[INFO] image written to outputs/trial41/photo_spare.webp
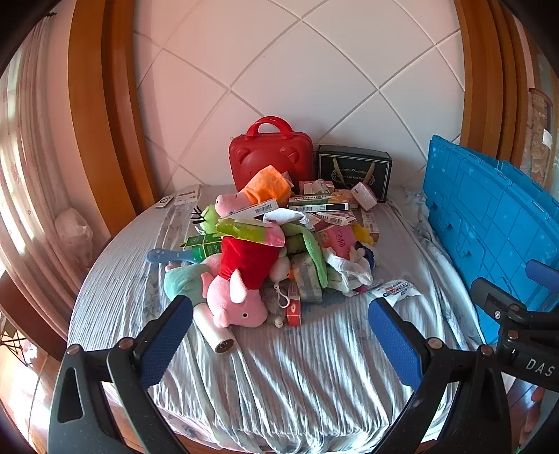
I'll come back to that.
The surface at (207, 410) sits 270 mm from the camera.
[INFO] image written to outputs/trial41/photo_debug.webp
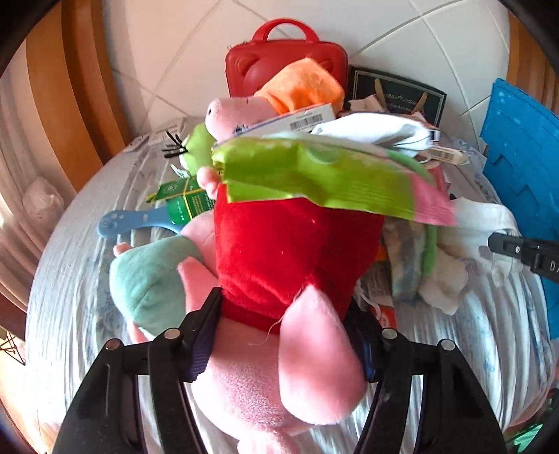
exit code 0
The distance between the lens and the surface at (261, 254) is 94 mm.
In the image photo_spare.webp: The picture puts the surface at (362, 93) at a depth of 791 mm.
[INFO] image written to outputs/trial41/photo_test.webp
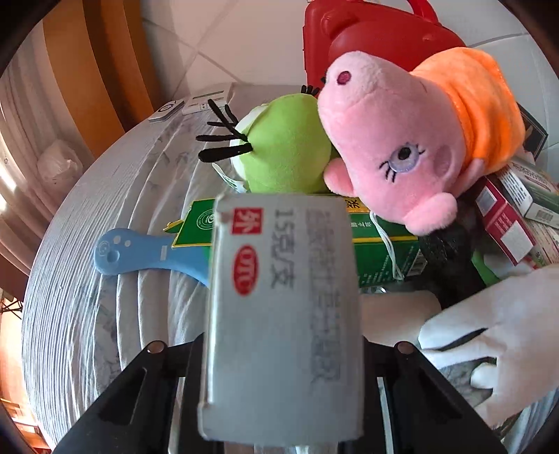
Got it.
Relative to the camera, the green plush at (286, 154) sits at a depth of 154 mm.
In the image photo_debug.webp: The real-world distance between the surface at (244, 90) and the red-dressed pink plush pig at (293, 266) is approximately 574 mm.
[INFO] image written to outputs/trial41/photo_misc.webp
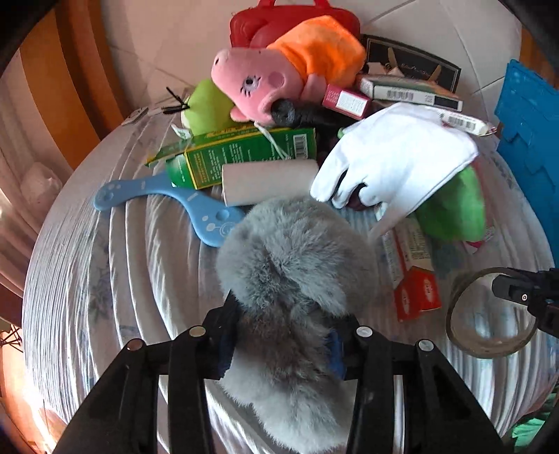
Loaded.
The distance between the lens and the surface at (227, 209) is 242 mm.
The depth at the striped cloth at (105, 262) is 226 mm.
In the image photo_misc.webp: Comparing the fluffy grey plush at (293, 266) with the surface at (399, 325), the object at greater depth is the surface at (399, 325).
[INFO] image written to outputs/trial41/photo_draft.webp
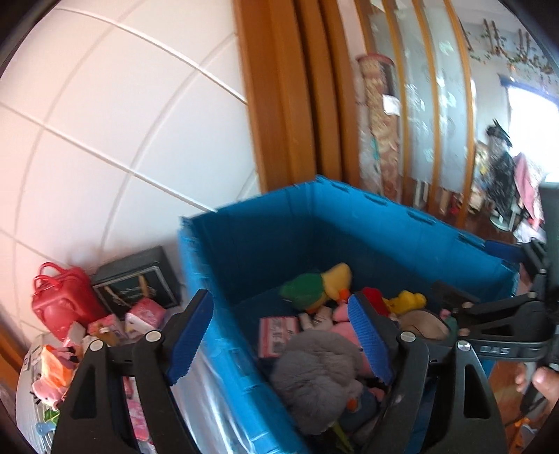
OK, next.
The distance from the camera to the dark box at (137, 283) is 612 mm.
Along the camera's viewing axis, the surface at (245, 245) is 641 mm out.
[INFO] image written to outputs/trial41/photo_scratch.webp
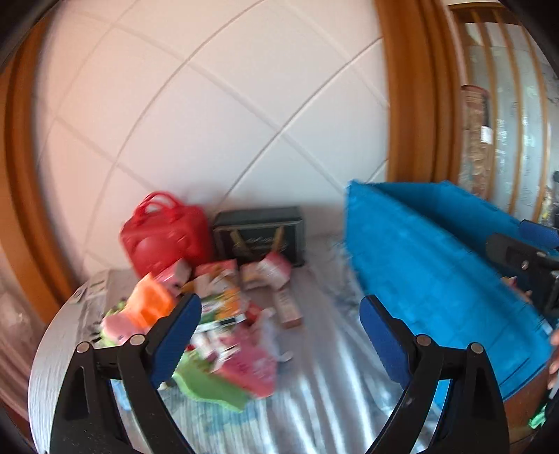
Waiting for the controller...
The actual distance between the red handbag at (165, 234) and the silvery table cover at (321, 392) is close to 628 mm.
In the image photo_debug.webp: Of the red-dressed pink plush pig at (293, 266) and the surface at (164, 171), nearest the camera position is the red-dressed pink plush pig at (293, 266).
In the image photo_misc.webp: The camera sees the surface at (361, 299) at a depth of 98 mm.
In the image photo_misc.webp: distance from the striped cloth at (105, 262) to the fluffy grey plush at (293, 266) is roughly 280 mm
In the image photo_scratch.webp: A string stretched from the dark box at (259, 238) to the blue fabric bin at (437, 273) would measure 565 mm.
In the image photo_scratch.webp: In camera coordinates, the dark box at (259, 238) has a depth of 733 mm.
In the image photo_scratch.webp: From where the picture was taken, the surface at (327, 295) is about 631 mm away.
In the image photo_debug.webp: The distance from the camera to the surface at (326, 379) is 66 mm.
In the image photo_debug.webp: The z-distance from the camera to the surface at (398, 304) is 224 mm.
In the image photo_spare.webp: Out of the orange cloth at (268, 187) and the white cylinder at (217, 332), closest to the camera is the white cylinder.
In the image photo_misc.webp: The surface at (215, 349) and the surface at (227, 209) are 189 mm apart.
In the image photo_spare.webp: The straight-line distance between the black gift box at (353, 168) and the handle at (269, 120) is 380 mm.
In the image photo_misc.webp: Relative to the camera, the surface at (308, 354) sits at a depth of 84 mm.
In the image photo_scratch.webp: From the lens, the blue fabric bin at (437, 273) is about 268 mm away.
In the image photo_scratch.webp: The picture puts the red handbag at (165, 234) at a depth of 624 mm.
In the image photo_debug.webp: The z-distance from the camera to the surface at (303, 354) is 75 mm.
